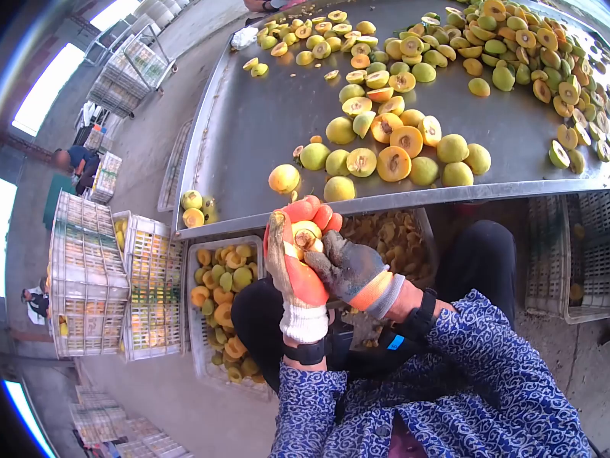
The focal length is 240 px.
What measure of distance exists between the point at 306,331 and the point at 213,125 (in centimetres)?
72.7

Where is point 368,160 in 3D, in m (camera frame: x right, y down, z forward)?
(0.121, -0.133, 0.431)

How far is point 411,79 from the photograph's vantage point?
0.435m

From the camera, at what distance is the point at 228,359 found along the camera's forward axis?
71.2 centimetres

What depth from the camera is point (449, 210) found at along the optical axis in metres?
0.683

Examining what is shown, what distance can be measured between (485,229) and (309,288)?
274mm

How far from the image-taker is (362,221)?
0.706 metres

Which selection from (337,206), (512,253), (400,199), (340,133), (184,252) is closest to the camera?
(512,253)

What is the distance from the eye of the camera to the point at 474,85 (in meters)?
0.373

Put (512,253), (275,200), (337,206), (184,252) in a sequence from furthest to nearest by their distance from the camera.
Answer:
(184,252) > (275,200) > (337,206) > (512,253)

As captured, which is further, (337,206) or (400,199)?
(337,206)

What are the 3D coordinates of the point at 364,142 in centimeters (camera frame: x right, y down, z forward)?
(13.1, -19.8, 49.6)

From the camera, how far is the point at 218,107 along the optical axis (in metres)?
0.734

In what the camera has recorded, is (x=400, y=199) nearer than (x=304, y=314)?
No

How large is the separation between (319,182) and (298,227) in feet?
0.694

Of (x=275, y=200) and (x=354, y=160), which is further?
(x=275, y=200)

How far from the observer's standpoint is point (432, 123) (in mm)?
387

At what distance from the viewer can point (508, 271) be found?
0.242m

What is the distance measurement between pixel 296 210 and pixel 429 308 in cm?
21.8

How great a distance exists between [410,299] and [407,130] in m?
0.316

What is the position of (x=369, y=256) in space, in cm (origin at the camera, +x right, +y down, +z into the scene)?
(8.7, 3.7, 30.8)

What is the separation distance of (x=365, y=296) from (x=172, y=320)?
0.799 m

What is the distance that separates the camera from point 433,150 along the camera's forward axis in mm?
405
